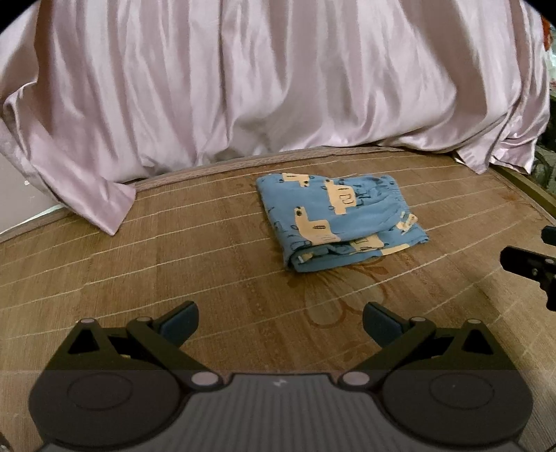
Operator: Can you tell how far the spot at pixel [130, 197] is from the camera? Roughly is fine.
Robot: 0.40 m
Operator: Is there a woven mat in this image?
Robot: yes
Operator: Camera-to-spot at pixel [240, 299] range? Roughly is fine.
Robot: 0.25 m
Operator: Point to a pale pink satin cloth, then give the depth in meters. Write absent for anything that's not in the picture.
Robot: [264, 86], 0.41 m
